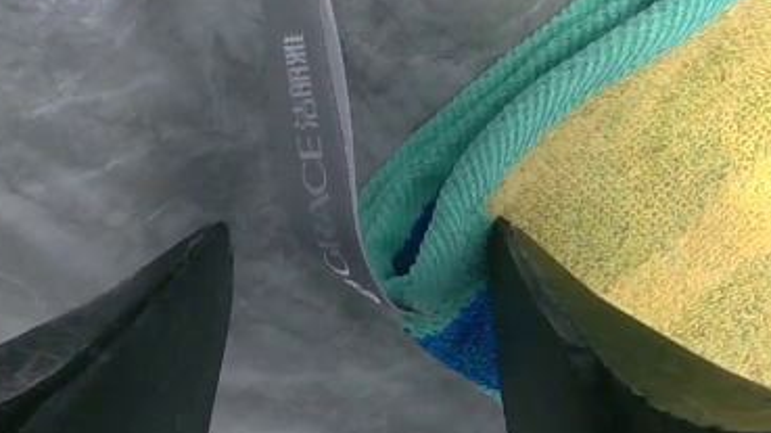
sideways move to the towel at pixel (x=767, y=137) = 0.07 meters to the right
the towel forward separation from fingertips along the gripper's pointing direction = 0.01 meters
